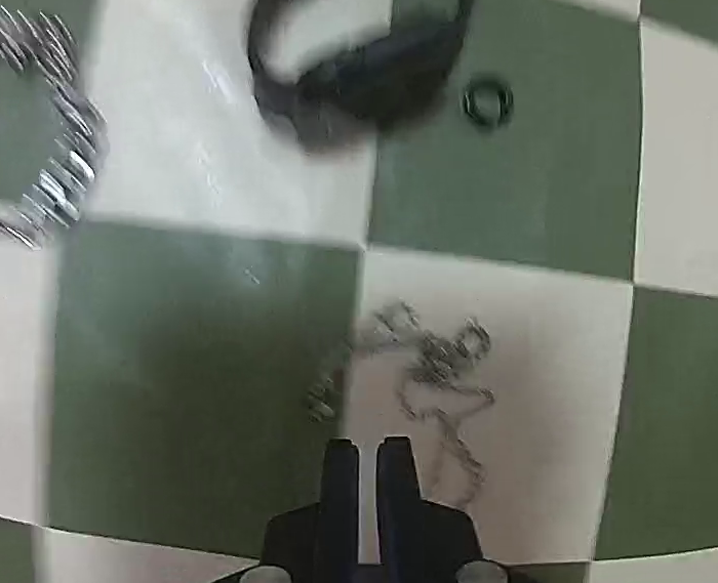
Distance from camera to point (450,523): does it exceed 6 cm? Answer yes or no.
Yes
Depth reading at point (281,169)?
14.0 cm
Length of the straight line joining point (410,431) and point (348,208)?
5.4 cm
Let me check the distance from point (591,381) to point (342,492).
8.5 cm
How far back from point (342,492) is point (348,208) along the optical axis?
4.7 cm
